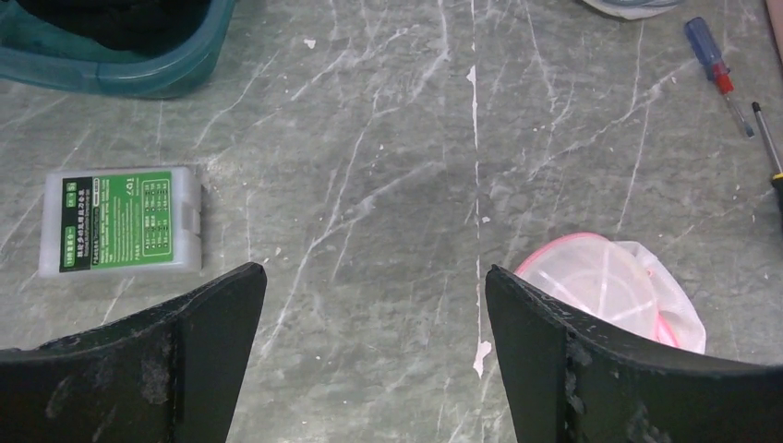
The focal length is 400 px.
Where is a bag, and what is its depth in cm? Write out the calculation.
Pixel: (605, 287)
Endpoints: (544, 246), (698, 317)
Span in the image = sqrt((698 - 544)**2 + (317 - 246)**2) = 170 px
Real span ~ 15.7 cm
Depth = focal length * real span / span in the image = 400 * 15.7 / 170 = 36.9 cm
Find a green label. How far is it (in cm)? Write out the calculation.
Pixel: (123, 222)
Endpoints: (61, 225), (171, 217)
Span in the image = sqrt((171 - 61)**2 + (225 - 217)**2) = 110 px
Real span ~ 8.0 cm
Depth = focal length * real span / span in the image = 400 * 8.0 / 110 = 29.1 cm
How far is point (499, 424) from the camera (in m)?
0.36
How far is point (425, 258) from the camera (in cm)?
38.6
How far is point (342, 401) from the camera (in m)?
0.35
